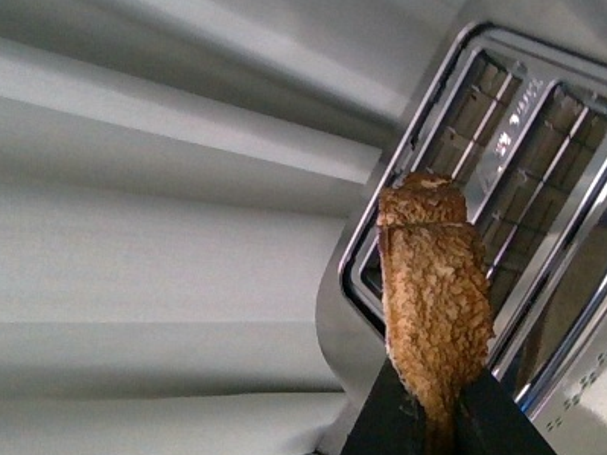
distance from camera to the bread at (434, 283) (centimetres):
8.3
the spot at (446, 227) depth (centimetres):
8.9
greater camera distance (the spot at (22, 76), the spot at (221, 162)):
spot at (221, 162)
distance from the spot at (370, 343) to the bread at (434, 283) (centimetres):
24.2
